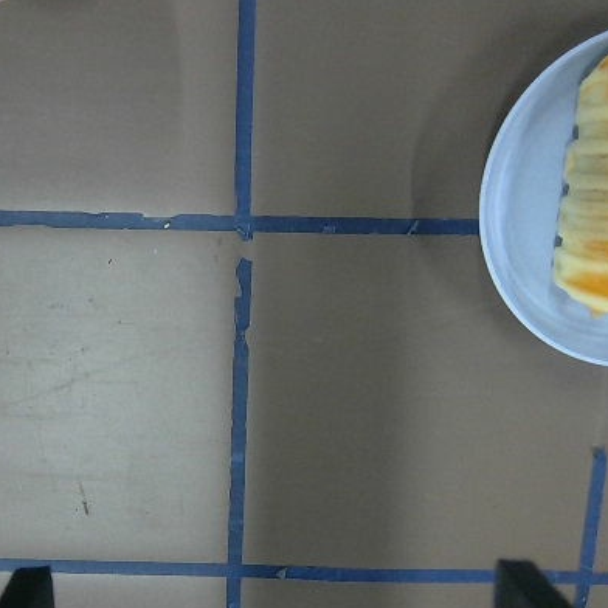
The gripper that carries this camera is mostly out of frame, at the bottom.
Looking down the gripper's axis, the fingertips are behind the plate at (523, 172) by 28.5 centimetres.
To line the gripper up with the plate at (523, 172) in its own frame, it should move 17.1 centimetres right and 11.5 centimetres up.
